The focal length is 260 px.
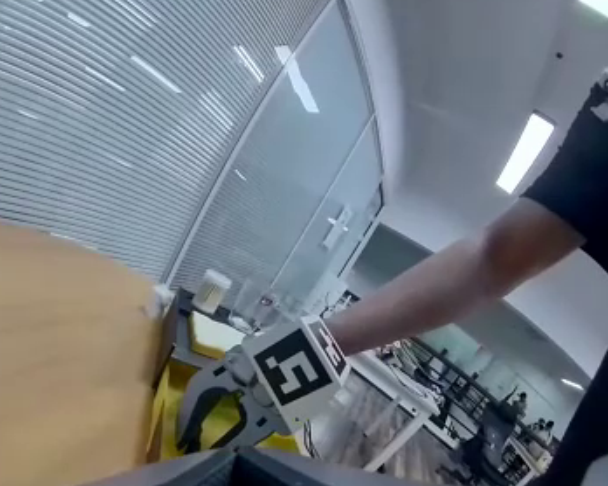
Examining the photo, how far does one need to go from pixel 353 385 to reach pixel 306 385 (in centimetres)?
366.6

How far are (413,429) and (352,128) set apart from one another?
210.4 cm

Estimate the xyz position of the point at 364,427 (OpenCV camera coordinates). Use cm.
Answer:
(70.8, 178.3, 228.9)

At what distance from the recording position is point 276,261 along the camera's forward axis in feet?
6.936

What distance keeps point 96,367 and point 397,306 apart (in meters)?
0.397

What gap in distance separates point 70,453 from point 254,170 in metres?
1.416

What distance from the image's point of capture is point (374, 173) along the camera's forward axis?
3081 millimetres

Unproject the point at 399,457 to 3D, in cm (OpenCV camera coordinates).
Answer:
(109.3, 201.5, 211.7)

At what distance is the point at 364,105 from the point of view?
2.131 metres

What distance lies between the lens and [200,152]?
3.525ft

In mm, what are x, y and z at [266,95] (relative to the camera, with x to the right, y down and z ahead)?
(-147, -711, 1245)

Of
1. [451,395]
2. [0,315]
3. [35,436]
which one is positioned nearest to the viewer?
[35,436]

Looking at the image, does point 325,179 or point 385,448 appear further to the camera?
point 325,179

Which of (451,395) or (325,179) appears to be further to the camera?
(451,395)

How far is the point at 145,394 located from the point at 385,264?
14.238 feet

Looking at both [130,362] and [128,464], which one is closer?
[128,464]

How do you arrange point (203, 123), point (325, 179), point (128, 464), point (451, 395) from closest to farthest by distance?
1. point (128, 464)
2. point (203, 123)
3. point (325, 179)
4. point (451, 395)

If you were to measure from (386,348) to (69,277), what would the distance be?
1.745m

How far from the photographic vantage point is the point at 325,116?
1.762 m

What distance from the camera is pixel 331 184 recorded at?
2272mm

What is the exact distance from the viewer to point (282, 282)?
236.9 centimetres

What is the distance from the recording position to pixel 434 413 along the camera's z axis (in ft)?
4.272

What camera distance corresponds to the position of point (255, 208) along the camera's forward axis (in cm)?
157.9
